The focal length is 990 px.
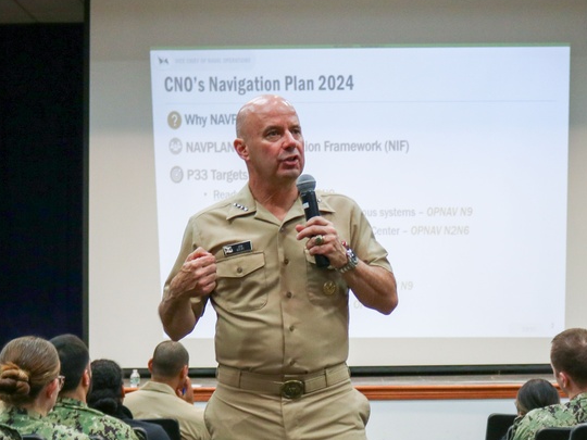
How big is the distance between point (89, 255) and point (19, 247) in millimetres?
2171

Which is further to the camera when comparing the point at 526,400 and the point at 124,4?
the point at 124,4

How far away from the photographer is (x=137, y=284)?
616cm

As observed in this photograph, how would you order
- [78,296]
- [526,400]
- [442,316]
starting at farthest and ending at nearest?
[78,296]
[442,316]
[526,400]

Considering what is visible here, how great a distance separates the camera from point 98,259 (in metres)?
6.19

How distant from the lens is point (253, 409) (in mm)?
2208

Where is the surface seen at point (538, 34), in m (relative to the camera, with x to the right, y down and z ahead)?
(1.53, -1.16, 6.19)

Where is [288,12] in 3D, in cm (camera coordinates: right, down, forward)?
(-3, -129, 625)

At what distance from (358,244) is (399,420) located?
3528mm

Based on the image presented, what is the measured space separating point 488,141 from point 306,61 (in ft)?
4.08

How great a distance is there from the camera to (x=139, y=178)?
623 cm

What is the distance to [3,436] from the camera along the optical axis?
77.5 inches

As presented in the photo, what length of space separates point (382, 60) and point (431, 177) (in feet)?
2.60

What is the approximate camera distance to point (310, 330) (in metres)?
2.23

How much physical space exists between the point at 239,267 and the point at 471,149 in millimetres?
4084

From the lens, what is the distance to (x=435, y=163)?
6.15 meters

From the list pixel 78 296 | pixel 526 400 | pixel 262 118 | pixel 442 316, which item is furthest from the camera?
pixel 78 296

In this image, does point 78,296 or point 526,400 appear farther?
point 78,296

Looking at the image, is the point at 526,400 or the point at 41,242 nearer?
the point at 526,400

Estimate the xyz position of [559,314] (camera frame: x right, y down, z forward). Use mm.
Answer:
(1635, 581, 6013)

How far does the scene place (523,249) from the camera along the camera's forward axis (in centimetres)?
606

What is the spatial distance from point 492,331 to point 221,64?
236cm

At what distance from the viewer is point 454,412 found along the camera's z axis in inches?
225
